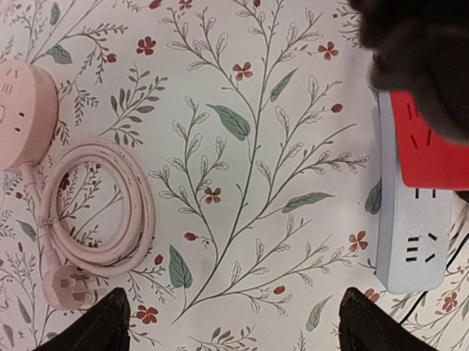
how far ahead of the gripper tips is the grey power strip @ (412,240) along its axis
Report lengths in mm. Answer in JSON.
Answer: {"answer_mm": 49}
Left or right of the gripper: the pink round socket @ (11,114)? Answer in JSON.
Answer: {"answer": "left"}
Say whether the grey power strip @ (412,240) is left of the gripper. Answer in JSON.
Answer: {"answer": false}
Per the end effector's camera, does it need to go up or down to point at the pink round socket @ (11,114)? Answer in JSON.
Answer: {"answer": "up"}
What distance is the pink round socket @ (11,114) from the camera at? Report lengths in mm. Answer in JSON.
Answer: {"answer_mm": 185}
